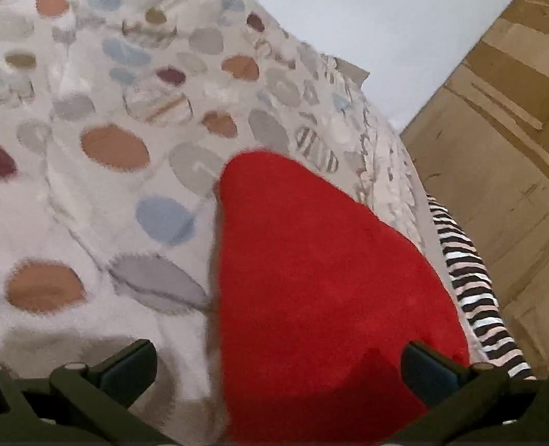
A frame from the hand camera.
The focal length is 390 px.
Of the point at (237, 44) and the point at (425, 74), the more remote from the camera is the point at (425, 74).
Looking through the camera, the point at (465, 405) is about 0.072 m away.
Weighing the point at (89, 444) against the point at (10, 180) for camera distance, the nearer is the point at (89, 444).
The point at (142, 77) lies at roughly 0.400 m from the camera.
The straight-line distance between the point at (404, 38) and the point at (10, 180) is 1.517 m.
Looking through the camera, the point at (404, 38) is about 1.354 m away.
The straight-line distance between the point at (142, 77) and the point at (89, 444) is 0.419 m.
